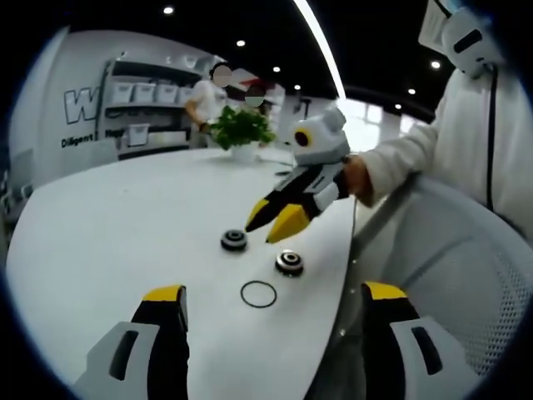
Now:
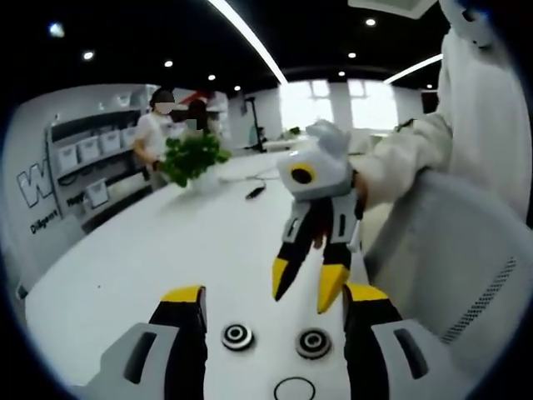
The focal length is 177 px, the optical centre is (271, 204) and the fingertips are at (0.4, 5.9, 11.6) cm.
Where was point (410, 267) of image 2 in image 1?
[385, 248]
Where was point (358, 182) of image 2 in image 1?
[353, 163]
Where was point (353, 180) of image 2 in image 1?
[347, 158]
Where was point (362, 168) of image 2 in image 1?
[367, 161]
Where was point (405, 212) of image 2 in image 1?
[393, 206]
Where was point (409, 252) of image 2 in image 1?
[388, 236]
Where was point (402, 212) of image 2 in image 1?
[391, 205]
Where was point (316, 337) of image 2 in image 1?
[293, 256]
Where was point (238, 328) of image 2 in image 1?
[238, 233]
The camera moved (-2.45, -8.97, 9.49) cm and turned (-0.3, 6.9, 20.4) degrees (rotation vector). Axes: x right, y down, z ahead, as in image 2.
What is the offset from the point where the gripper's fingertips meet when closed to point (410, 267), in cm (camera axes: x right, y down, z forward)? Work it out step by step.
Same point in image 1: (385, 248)
Lens distortion: too large to triangulate
Depth by eye ~ 19.2 cm
Right of the camera ~ 21.1 cm
Down from the camera ~ 9.6 cm
From the fingertips = (right, down, depth) - fingertips = (21.1, 9.6, 19.2) - (0.4, 5.9, 11.6) = (20.7, 3.7, 7.6) cm
Would closing now pinch that exact spot? no
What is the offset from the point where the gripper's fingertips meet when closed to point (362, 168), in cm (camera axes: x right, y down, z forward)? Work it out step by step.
Same point in image 1: (367, 161)
Lens distortion: noticeable, but triangulation still works here
With the camera's turn undone = (367, 161) rotated by (0.3, -6.9, -20.4) degrees = (322, 136)
Shift in x = 322 - 362 = -40 px
Pixels from centre = 322 - 271 = 51 px
Depth = (focal length * move right - pixels from centre * move ahead) / shift = (177 * (-2.45) - 51 * 9.49) / (-40) = (-433.65 - 483.99) / (-40) = -917.64 / (-40) = 22.9 cm
Right of the camera ~ 13.3 cm
Down from the camera ~ -5.2 cm
From the fingertips = (right, down, depth) - fingertips = (13.3, -5.2, 22.9) - (0.4, 5.9, 11.6) = (12.9, -11.1, 11.3) cm
Would closing now pinch that exact spot? no
